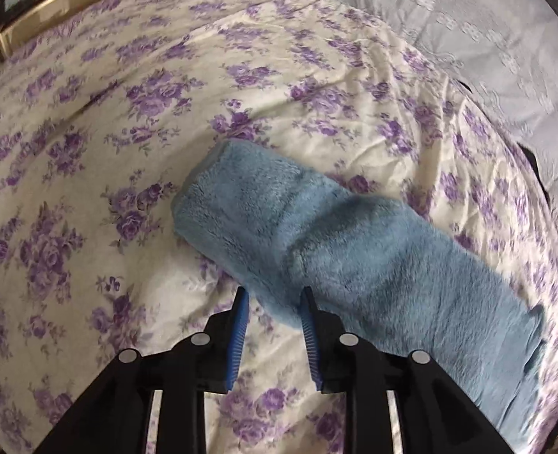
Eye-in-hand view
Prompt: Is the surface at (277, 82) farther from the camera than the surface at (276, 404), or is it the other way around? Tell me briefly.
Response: The surface at (277, 82) is the farther one.

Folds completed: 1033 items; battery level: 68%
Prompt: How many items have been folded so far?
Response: So far, 1033 items have been folded.

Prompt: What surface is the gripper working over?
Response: A cream sheet with purple flowers

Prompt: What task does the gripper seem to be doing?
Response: Picking up or folding fabric

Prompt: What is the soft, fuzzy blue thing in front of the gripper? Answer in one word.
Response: Cloth

